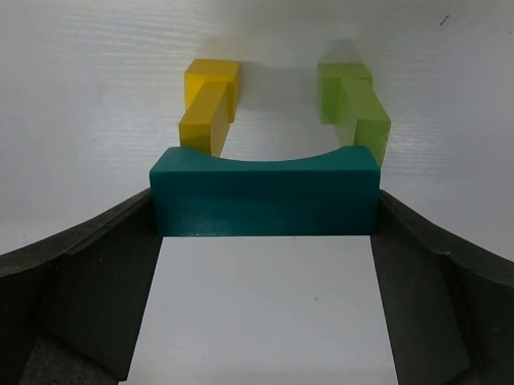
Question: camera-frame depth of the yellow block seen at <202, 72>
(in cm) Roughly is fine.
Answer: 20

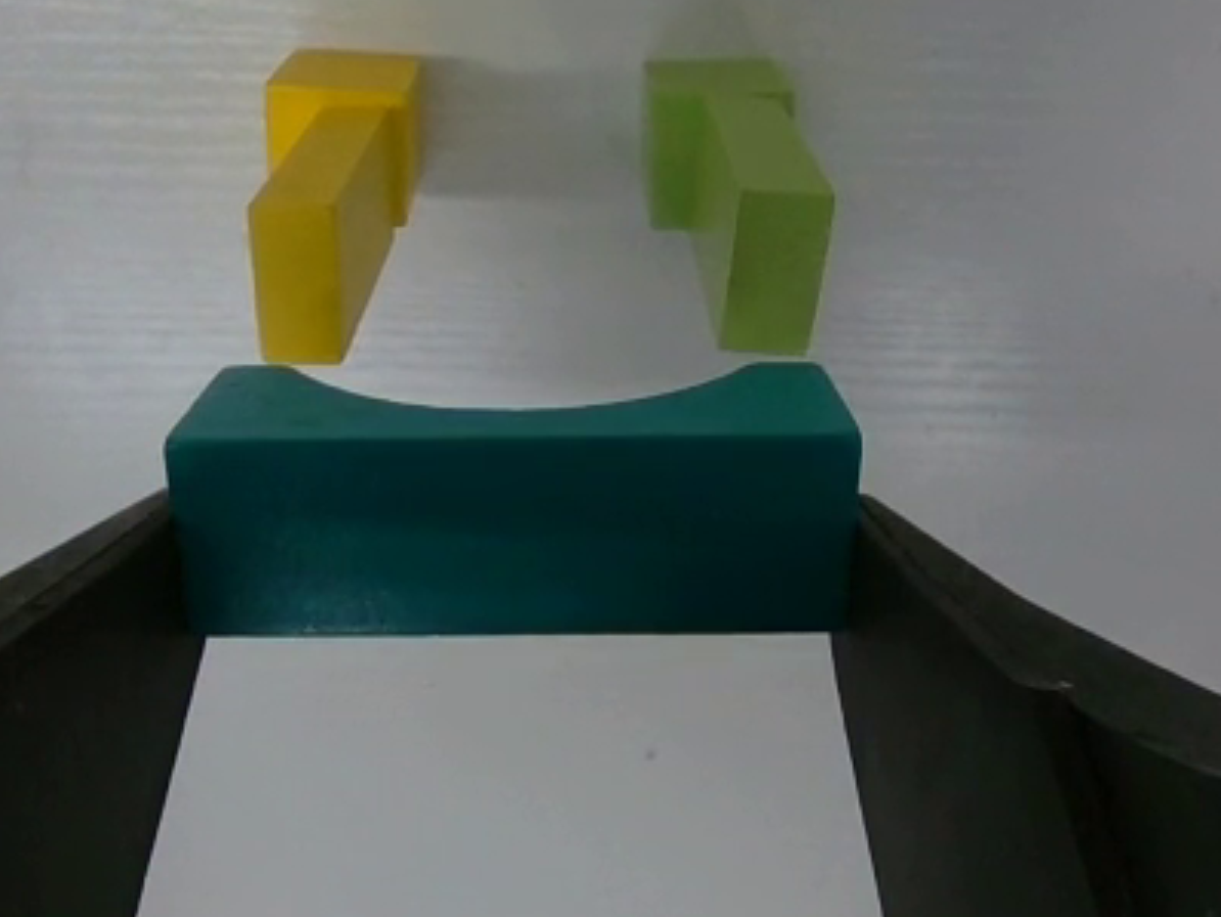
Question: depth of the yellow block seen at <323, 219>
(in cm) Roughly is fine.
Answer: 17

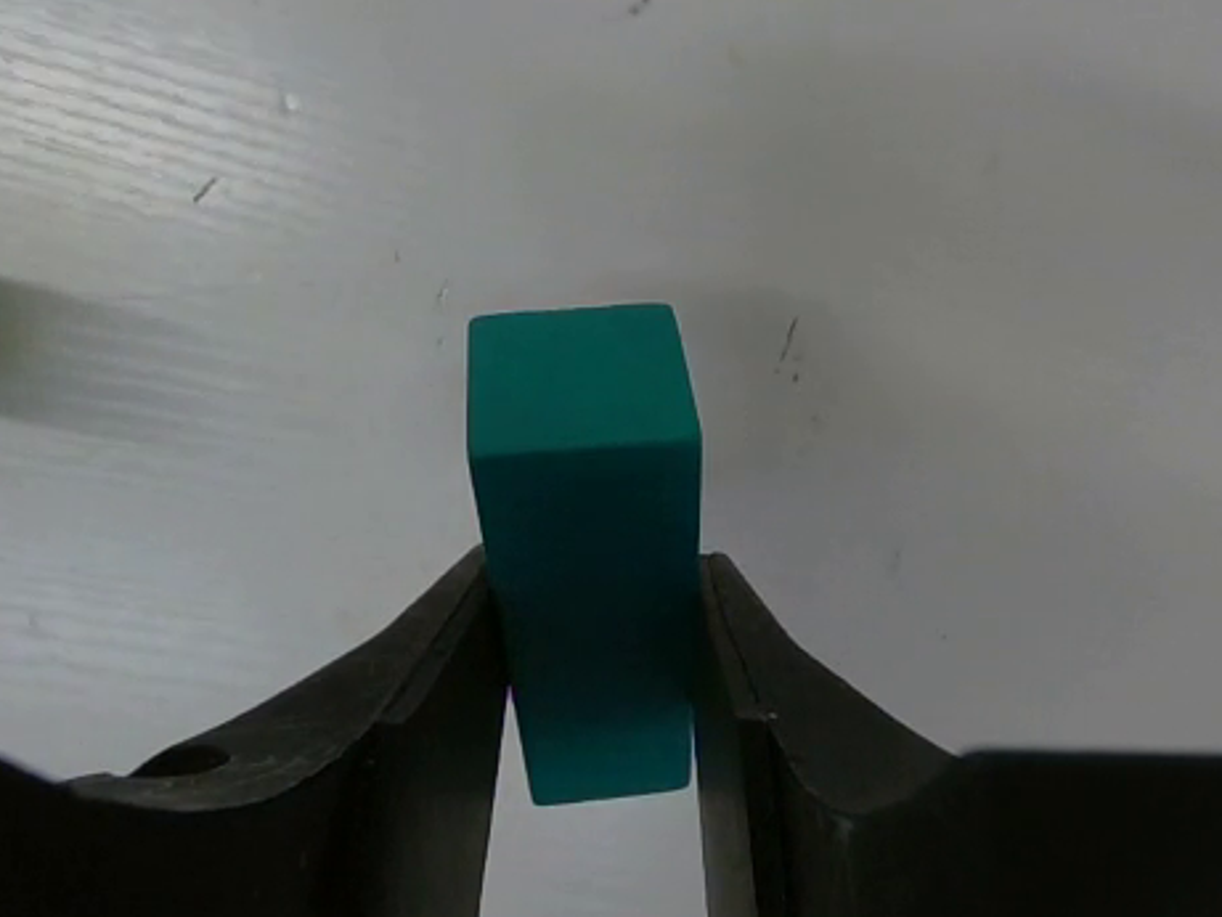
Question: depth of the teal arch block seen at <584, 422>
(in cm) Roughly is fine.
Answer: 11

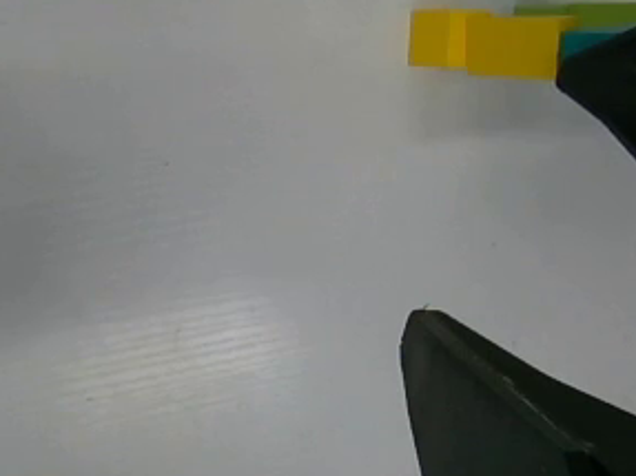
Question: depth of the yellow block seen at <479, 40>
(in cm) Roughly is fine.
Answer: 38

